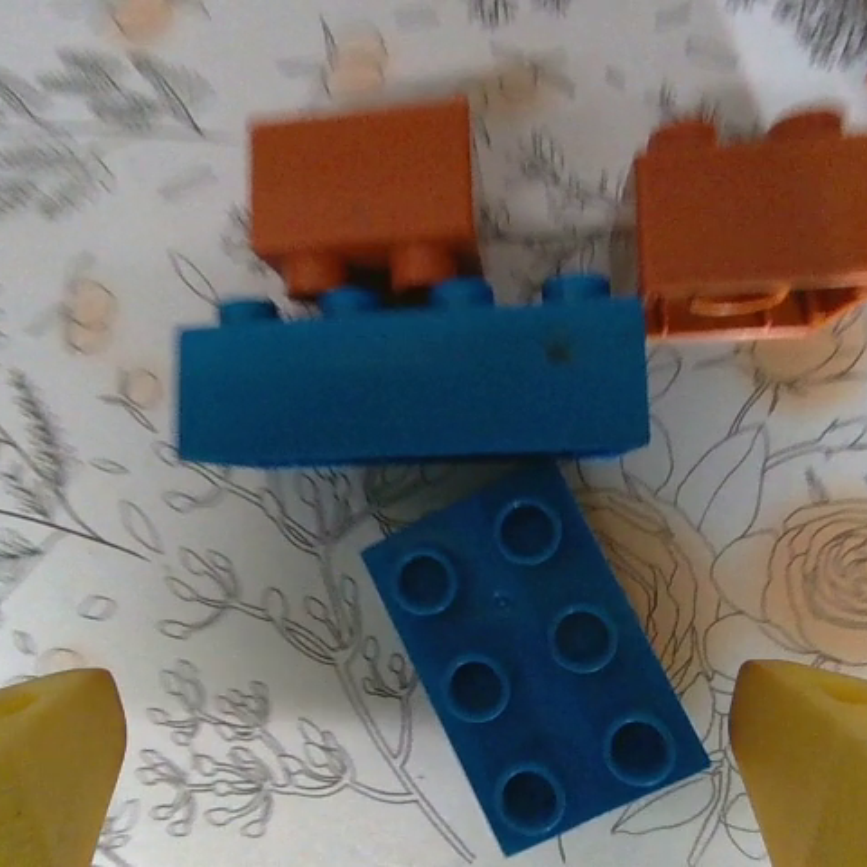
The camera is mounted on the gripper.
To get the square four-stud orange-brown brick at (367,188) sliding toward the blue lego at (551,696), which side of it do I hit, left or right, camera view?
[a] right
[b] left

b

Which one, the blue lego at (551,696) or the square four-stud orange-brown brick at (367,188), is not the rightmost of the two?
[a] the square four-stud orange-brown brick
[b] the blue lego

a

